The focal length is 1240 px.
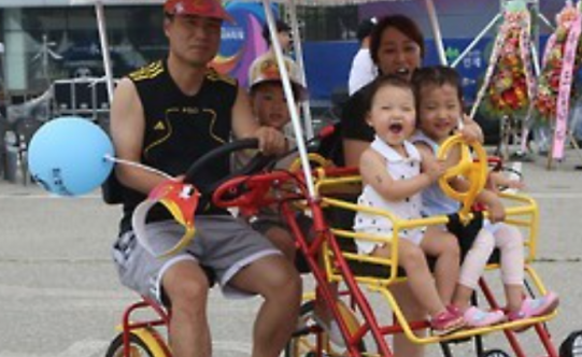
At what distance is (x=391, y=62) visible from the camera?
5179 millimetres

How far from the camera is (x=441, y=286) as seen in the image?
4.24 m

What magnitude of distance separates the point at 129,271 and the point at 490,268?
142 cm

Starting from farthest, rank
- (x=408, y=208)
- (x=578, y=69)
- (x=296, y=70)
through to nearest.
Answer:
(x=578, y=69)
(x=296, y=70)
(x=408, y=208)

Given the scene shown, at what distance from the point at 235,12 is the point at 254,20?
1.26m

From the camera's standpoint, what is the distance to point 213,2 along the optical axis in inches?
190

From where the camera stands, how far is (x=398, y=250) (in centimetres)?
413

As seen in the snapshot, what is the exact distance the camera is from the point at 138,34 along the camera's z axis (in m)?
51.9

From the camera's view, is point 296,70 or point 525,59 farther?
point 525,59

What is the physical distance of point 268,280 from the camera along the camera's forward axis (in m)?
4.67

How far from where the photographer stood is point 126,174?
15.7ft

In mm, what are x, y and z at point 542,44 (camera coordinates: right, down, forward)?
(5032, -2685, 24648)

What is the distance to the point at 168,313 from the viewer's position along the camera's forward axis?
481cm

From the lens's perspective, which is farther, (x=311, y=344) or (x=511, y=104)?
(x=511, y=104)

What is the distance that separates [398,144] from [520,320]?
74 cm

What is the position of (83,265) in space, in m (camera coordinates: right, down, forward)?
(-1.71, 0.72, 10.39)

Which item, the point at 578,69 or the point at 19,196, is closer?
the point at 19,196

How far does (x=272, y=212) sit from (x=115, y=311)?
344 centimetres

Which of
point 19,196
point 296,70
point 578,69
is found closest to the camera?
point 296,70

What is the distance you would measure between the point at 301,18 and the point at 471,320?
4.18 metres

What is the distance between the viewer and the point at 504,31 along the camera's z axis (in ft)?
60.1

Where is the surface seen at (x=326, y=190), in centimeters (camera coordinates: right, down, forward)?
(13, 5, 467)

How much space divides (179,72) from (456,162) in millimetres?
1211
